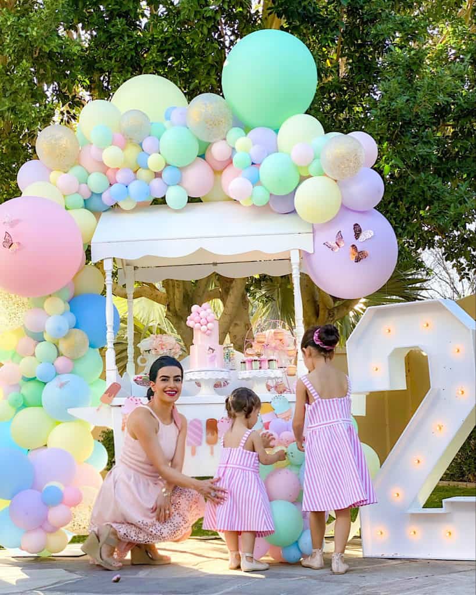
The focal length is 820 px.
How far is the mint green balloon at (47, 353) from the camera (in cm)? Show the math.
Edge pixels: (34, 352), (57, 352)
True size ≈ 17.2 cm
Size in pixels = 57 − 34 = 23 px
Depth = focal length × true size ÷ size in pixels = 820 × 17.2 ÷ 23 = 613.2 cm
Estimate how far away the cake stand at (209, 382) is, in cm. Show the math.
Edge pixels: (185, 379), (229, 377)
True size ≈ 30.8 cm
Size in pixels = √((229 − 185)² + (379 − 377)²) = 44 px
Depth = focal length × true size ÷ size in pixels = 820 × 30.8 ÷ 44 = 574.0 cm
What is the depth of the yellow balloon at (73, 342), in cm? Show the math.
Edge pixels: (57, 344), (89, 344)
True size ≈ 23.0 cm
Size in pixels = 89 − 57 = 32 px
Depth = focal length × true size ÷ size in pixels = 820 × 23.0 ÷ 32 = 589.4 cm
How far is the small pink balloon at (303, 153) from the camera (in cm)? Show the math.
Edge pixels: (302, 143), (302, 167)
True size ≈ 17.0 cm
Size in pixels = 167 − 143 = 24 px
Depth = focal length × true size ÷ size in pixels = 820 × 17.0 ÷ 24 = 580.8 cm
